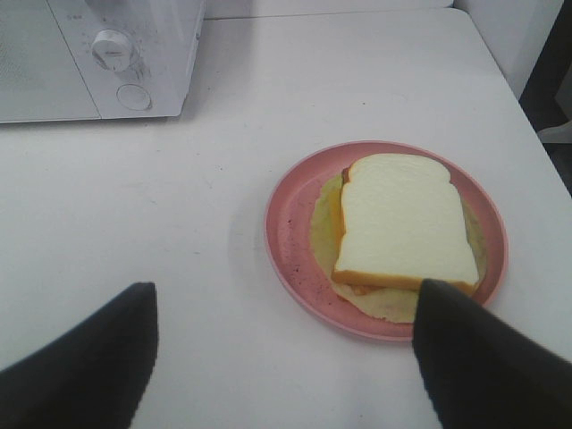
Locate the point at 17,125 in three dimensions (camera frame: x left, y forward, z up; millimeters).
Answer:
(327, 549, 87)

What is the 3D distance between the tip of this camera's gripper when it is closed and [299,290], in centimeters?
26.7

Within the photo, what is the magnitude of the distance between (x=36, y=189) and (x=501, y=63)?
1.905 feet

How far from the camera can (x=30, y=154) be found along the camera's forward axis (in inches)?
20.30

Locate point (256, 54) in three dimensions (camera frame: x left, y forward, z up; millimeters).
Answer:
(42, 628, 201)

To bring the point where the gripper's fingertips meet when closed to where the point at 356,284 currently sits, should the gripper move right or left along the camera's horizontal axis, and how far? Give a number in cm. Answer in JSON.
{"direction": "right", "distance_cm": 5.5}

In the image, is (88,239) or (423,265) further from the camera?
(88,239)

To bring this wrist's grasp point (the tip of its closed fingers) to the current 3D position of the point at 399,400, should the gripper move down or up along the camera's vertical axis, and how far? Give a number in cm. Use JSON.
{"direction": "down", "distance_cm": 11.7}

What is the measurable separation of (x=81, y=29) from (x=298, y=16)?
35.4 cm

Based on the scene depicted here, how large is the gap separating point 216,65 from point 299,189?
0.873 ft

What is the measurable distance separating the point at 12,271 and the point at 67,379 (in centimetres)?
40.5

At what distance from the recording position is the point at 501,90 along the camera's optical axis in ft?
1.82

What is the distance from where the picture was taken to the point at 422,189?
1.265 ft

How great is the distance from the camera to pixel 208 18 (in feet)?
2.28

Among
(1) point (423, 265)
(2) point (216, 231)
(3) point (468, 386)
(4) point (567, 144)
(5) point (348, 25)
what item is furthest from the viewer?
(4) point (567, 144)

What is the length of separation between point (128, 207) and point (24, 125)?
207 mm

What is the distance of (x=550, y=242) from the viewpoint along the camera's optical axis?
412 millimetres

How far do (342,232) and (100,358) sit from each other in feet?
0.96

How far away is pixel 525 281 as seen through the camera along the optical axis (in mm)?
387

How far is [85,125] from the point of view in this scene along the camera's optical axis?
0.54m

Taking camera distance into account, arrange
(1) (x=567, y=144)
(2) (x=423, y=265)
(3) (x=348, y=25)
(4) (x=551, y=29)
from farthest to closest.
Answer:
(1) (x=567, y=144) → (3) (x=348, y=25) → (4) (x=551, y=29) → (2) (x=423, y=265)

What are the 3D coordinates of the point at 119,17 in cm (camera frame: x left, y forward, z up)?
(15.8, 42.8, 17.1)

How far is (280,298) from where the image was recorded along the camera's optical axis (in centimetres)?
38.4

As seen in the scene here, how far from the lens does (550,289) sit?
15.04 inches

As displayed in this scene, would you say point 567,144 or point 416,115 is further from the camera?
point 567,144

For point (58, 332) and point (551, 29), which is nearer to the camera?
point (58, 332)

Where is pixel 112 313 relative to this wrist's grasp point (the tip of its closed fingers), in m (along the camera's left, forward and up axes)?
(0.037, -0.024, 0.006)
